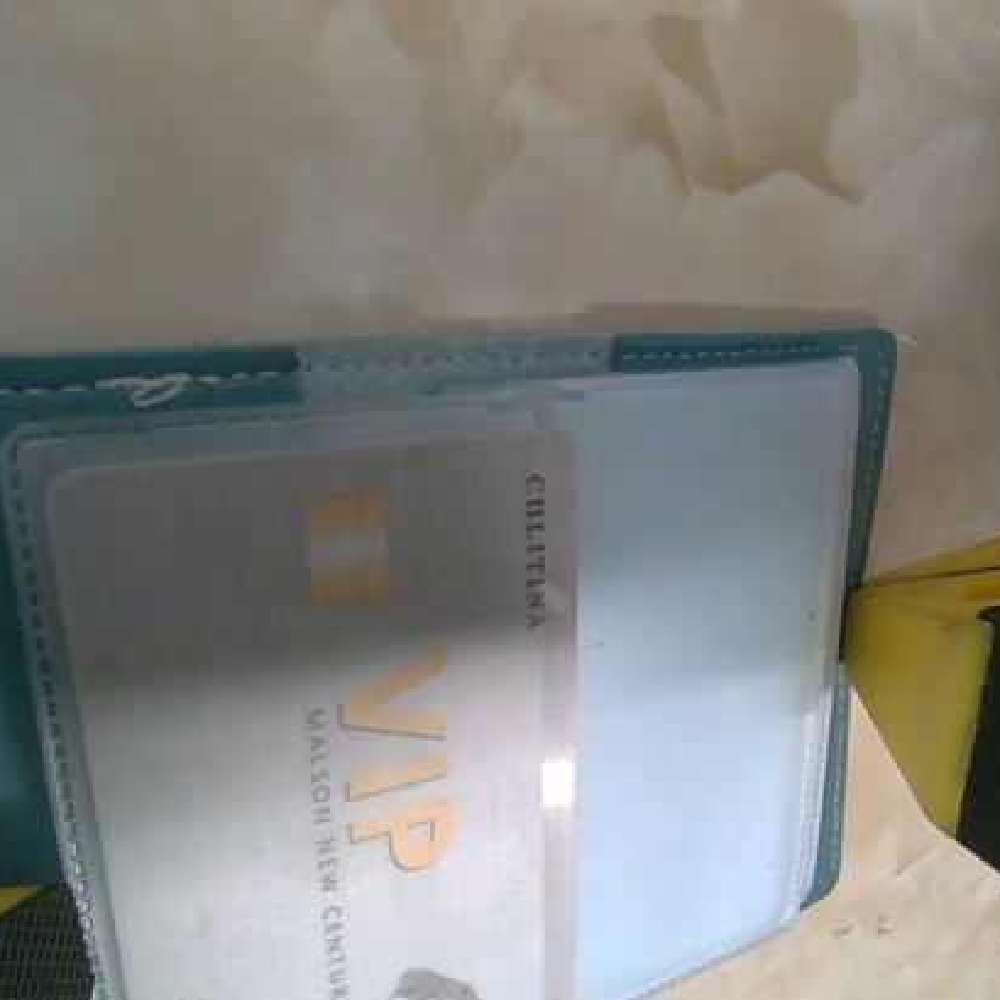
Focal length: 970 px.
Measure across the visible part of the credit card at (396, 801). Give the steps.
True size ≈ 6.0 cm
Endpoints: (97, 824), (570, 789)
Size in pixels = sqrt((570 - 97)^2 + (824 - 789)^2) = 474 px
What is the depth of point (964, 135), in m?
0.15
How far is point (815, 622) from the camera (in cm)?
15.6
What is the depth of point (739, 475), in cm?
13.8
